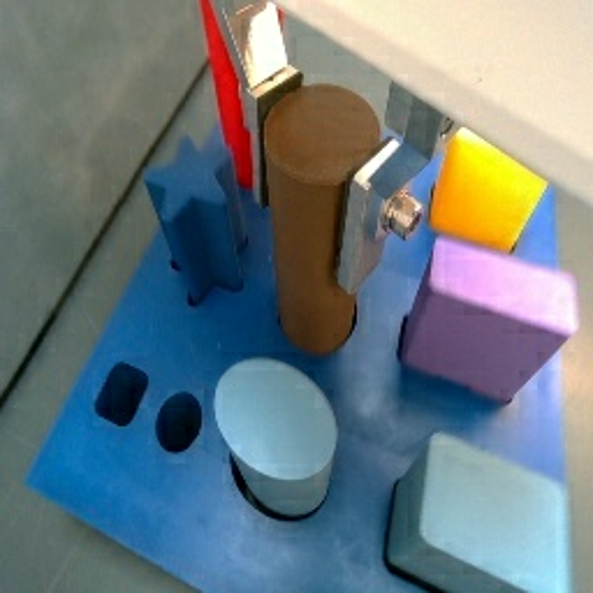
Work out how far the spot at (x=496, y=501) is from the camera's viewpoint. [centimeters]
10.9 centimeters or so.
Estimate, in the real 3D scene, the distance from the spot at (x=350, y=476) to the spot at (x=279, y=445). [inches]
Around 2.3 inches, point to point.
